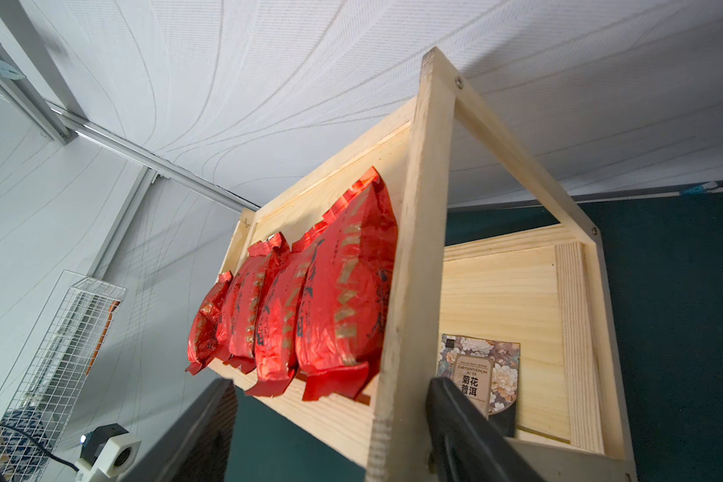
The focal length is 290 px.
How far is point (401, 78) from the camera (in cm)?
25.2
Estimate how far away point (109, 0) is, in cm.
28.0
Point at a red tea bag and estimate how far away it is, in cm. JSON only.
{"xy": [342, 313], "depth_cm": 11.1}
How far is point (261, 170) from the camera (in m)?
0.566
